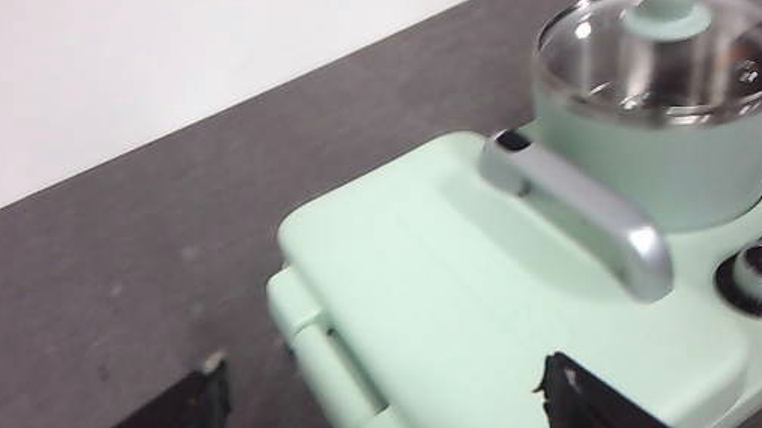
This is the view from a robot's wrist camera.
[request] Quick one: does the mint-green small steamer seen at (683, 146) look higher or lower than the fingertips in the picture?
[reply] higher
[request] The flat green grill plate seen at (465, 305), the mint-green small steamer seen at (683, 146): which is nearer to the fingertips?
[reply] flat green grill plate
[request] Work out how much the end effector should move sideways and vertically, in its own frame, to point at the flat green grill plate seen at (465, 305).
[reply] right by 43 mm and down by 108 mm
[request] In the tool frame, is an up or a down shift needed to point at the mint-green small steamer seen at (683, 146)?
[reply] down
